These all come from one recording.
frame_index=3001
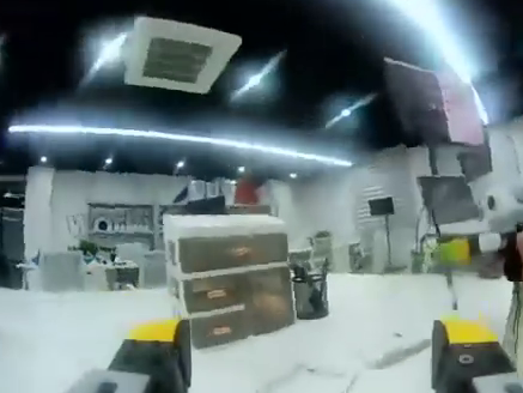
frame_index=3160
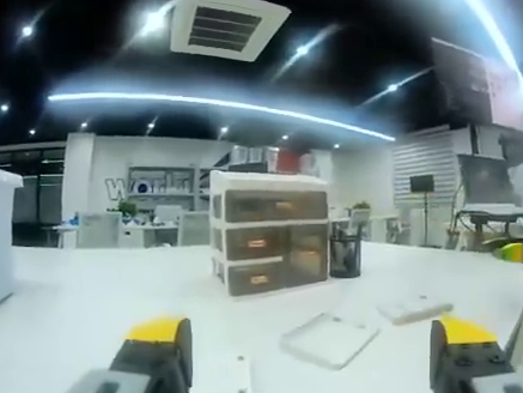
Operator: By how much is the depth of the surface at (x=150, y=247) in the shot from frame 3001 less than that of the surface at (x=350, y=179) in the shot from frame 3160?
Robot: 3.3 feet
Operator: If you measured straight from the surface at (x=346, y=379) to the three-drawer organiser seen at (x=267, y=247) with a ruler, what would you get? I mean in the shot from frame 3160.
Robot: Approximately 1.0 feet
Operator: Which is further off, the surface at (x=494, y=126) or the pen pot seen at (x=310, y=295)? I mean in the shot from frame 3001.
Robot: The surface at (x=494, y=126)
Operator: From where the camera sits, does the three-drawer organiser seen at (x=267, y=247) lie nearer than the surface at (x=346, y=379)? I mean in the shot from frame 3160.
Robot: No
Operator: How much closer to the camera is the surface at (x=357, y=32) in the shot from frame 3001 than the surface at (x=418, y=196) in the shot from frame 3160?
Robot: 8.1 feet
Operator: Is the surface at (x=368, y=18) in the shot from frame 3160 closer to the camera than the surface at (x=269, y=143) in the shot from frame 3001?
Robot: Yes
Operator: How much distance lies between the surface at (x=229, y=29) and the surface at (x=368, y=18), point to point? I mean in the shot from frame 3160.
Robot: Approximately 4.4 feet
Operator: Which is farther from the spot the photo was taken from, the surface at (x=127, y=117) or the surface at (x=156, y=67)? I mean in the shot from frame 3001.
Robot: The surface at (x=127, y=117)
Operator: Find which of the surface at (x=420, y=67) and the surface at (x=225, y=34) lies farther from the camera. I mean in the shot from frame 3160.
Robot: The surface at (x=420, y=67)
